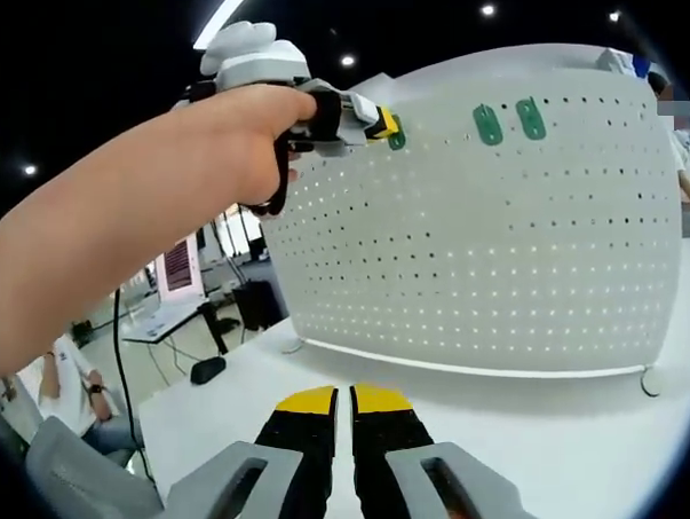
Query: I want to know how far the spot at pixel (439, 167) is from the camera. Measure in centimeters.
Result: 24.5 cm.
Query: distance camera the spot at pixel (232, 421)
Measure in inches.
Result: 11.6 in.
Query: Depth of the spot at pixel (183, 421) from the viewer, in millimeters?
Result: 290 mm.
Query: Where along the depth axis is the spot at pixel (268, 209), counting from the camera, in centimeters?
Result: 15.0 cm.
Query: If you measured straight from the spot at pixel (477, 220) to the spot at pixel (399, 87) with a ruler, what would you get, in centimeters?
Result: 290.8 cm.
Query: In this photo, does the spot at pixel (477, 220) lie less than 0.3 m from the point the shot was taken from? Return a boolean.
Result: True
